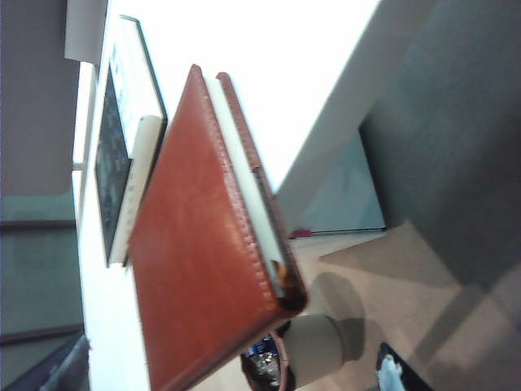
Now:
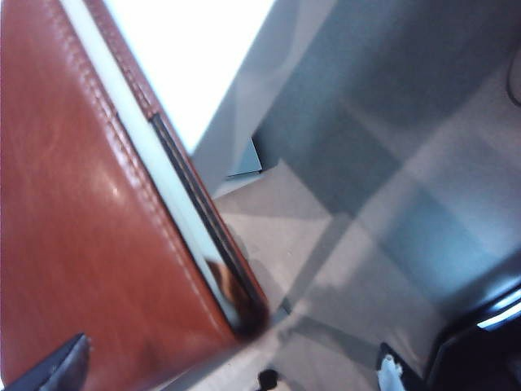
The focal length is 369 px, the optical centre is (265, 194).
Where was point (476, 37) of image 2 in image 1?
out of view
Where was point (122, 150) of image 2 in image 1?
[232, 188]
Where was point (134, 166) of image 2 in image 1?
[237, 198]
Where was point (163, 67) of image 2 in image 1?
[266, 138]
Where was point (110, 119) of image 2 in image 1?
[227, 169]
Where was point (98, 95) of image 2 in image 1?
[223, 155]
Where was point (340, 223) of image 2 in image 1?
[471, 296]
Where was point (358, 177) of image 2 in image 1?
[494, 246]
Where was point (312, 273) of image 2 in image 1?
[434, 347]
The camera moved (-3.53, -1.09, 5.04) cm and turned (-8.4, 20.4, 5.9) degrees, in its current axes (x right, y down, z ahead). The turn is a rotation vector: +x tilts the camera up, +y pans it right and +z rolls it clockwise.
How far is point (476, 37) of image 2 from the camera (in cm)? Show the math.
In image 1: out of view, so can't triangulate
Depth by eye ≈ 68.8 cm
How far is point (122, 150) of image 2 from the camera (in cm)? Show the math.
In image 1: (232, 188)
Lens distortion: small
Without the rotation = (232, 188) rotated by (8.4, -20.4, -5.9) degrees = (84, 141)
Parallax in x = 84 - 122 = -38 px
Pixels from centre = 84 - 265 = -181 px
Depth = (focal length × move right - pixels from centre × move ahead) / parallax = (369 × (-3.53) - (-181) × 5.04) / (-38) = (-1302.57 - (-912.24)) / (-38) = -390.33 / (-38) = 10.3 cm
